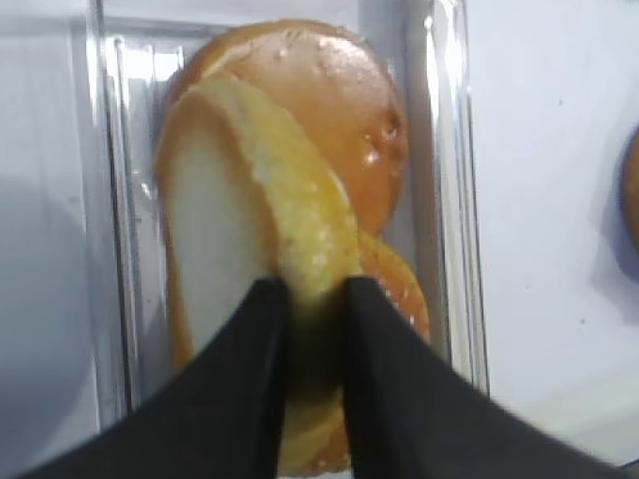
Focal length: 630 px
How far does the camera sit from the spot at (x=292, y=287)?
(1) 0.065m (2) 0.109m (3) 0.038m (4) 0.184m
(2) 0.109m
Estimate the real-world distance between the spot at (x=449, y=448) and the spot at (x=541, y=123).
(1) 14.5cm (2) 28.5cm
(2) 28.5cm
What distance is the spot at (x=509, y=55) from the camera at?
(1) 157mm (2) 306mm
(2) 306mm
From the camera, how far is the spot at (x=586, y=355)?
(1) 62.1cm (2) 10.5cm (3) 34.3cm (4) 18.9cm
(3) 34.3cm
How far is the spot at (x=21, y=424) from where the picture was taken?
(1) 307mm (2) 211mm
(2) 211mm
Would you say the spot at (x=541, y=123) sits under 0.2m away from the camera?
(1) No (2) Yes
(1) No
